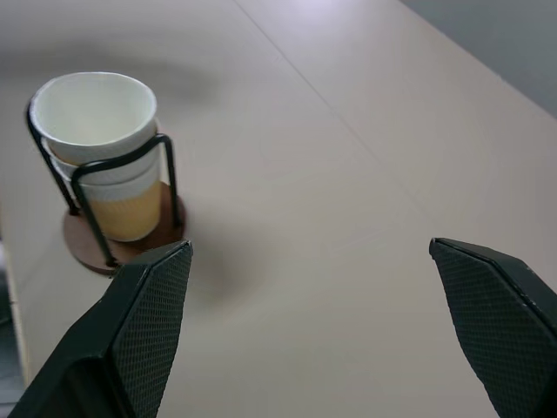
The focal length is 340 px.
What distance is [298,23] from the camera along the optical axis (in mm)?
617

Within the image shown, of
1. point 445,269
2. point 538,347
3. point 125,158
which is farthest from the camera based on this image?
point 125,158

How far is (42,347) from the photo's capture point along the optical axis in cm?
25.0

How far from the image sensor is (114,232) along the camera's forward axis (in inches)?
11.33

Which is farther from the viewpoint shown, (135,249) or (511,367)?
(135,249)

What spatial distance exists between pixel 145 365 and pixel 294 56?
556 mm

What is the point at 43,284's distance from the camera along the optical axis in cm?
27.5

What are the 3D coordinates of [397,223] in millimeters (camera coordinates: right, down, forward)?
(136, 11, 377)

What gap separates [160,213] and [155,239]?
0.03 metres

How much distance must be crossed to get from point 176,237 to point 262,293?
0.300ft

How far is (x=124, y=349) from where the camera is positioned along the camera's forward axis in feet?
0.20

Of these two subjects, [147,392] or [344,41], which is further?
[344,41]

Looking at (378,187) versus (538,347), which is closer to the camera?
(538,347)

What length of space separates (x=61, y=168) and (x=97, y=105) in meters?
0.05

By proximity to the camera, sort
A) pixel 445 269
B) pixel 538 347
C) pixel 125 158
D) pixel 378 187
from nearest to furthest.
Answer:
pixel 538 347
pixel 445 269
pixel 125 158
pixel 378 187

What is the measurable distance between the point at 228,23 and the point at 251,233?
415 millimetres

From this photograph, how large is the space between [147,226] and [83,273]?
0.06m

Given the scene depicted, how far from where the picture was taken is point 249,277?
30.7 centimetres

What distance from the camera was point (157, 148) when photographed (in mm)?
242

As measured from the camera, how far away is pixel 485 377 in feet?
0.26

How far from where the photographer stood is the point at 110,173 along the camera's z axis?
0.22 m

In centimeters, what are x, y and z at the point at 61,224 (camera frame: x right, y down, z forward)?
(-18.5, 0.9, 30.6)

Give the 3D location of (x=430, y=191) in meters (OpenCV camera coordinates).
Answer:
(0.191, -0.027, 0.418)
